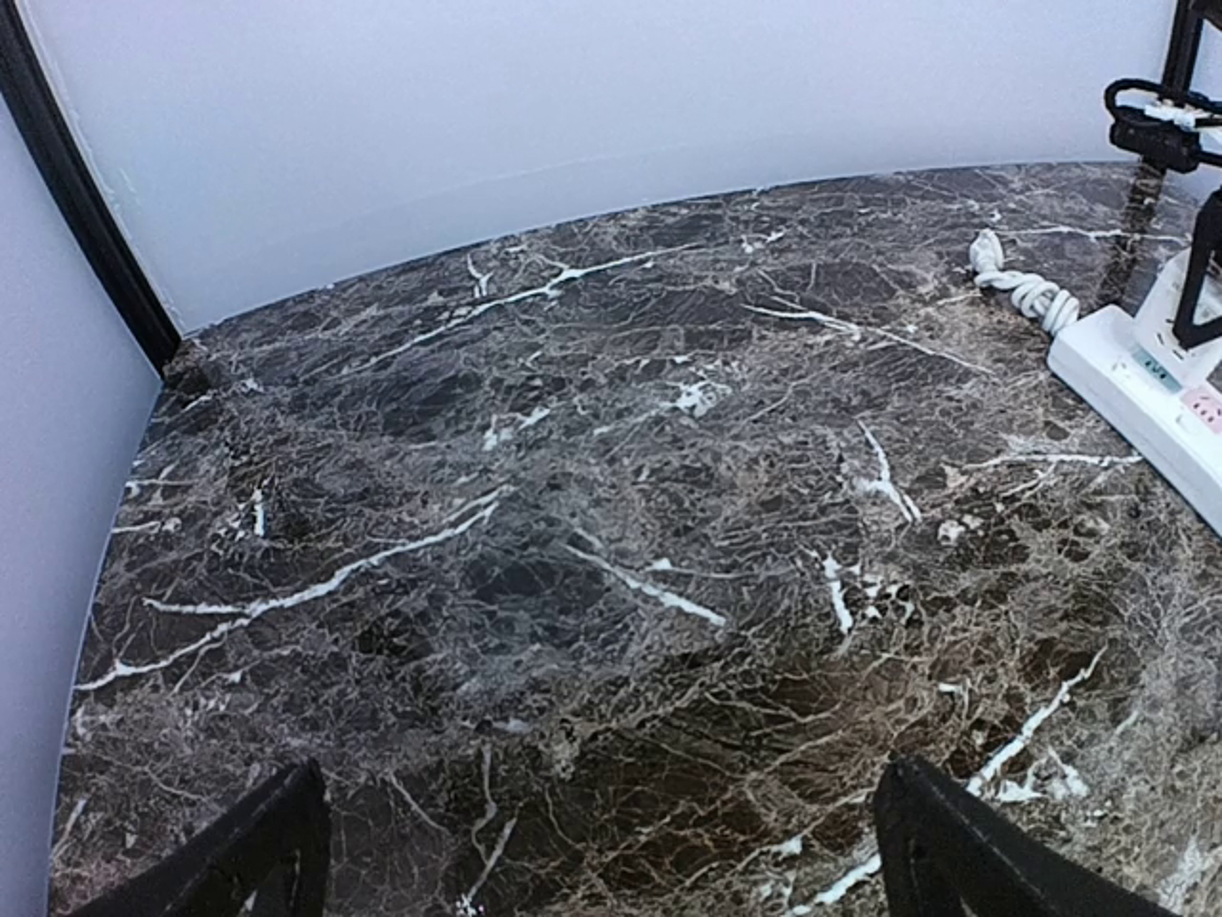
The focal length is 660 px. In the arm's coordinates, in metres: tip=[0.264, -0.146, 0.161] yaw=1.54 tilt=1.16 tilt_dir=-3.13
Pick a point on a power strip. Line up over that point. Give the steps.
Power strip: pixel (1083, 362)
Where the gripper would land: (648, 890)
Offset right in the picture: about 0.277 m
Offset up in the picture: about 0.233 m
Picture right, in the arm's axes = (cos(yaw), sin(yaw)) = (cos(1.54), sin(1.54)) = (0.031, 1.000)
Picture up, in the arm's axes = (-sin(yaw), cos(yaw)) = (-1.000, 0.031)
Move = offset right * picture right + offset up * picture up = 0.277 * (0.031, 1.000) + 0.233 * (-1.000, 0.031) = (-0.224, 0.284) m
Target = tip + move = (0.264, -0.146) + (-0.224, 0.284) = (0.040, 0.138) m
Length of the move = sqrt((-0.224)^2 + 0.284^2) = 0.362 m
Lined up to begin with (within 0.02 m)? 0.362 >= 0.02, so no
